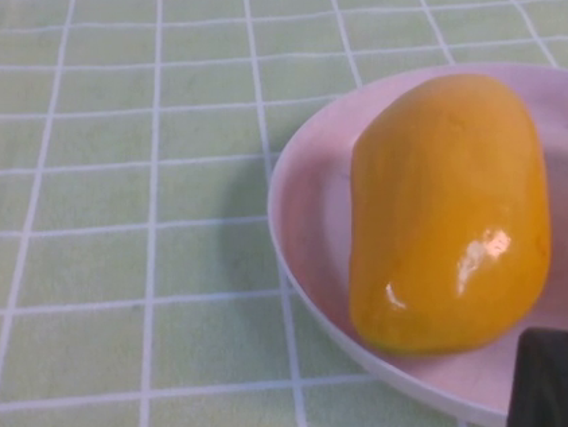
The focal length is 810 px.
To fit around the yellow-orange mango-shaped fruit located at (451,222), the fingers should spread 6 centimetres.
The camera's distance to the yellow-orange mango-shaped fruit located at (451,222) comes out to 23 centimetres.
